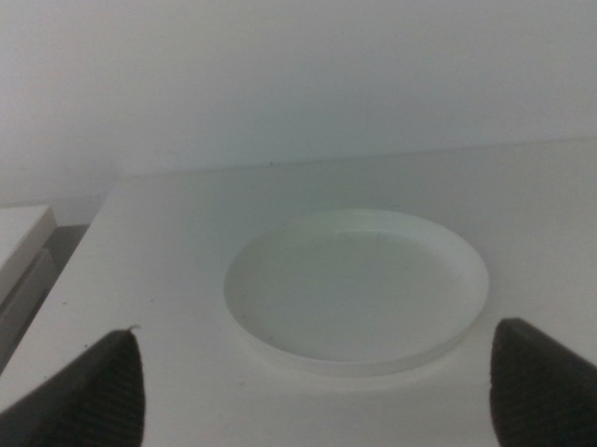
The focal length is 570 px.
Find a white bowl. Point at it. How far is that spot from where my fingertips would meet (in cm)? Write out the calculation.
Where the fingertips would meet: pixel (322, 359), depth ≈ 11.9 cm
White bowl: pixel (356, 287), depth ≈ 41.4 cm
Forward = object depth - fingertip depth = 41.4 - 11.9 = 29.5 cm
Right of the fingertips ≈ 3.3 cm
Down from the fingertips ≈ 1.8 cm
Distance = sqrt(forward^2 + right^2 + down^2) = sqrt(29.5^2 + 3.3^2 + 1.8^2) = 29.7 cm
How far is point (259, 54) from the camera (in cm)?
57.4
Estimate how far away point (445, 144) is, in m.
0.629
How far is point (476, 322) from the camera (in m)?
0.373
